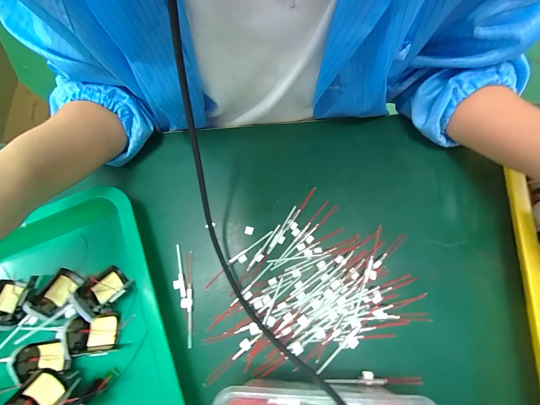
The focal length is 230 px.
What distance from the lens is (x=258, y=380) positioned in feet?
0.725

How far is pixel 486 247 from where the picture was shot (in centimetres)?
24.5

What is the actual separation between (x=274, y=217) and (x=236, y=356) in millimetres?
142

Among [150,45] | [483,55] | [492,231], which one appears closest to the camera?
[150,45]

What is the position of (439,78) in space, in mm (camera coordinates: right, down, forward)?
(179, -130, 245)

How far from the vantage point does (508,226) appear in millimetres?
251

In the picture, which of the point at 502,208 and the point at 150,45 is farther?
the point at 502,208

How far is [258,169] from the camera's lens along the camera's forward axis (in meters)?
0.280

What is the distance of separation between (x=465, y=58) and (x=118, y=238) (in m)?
0.400

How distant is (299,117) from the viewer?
0.288m

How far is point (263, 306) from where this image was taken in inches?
9.19

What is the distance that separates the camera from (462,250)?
0.245m

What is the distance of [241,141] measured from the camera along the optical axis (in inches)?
11.36

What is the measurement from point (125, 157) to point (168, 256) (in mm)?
126

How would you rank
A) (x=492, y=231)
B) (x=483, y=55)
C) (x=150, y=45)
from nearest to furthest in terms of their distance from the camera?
(x=150, y=45) → (x=483, y=55) → (x=492, y=231)

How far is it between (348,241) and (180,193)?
19.9 centimetres

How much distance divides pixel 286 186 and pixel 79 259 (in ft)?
0.791

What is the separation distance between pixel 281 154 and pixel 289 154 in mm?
10

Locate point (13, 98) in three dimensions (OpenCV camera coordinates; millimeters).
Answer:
(-799, -323, 725)

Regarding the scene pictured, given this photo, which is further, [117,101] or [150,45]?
[117,101]

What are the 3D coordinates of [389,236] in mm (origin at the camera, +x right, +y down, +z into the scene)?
(128, 36, 250)

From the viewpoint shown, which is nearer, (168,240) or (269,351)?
(269,351)

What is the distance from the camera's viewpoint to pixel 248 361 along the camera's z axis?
0.223 meters
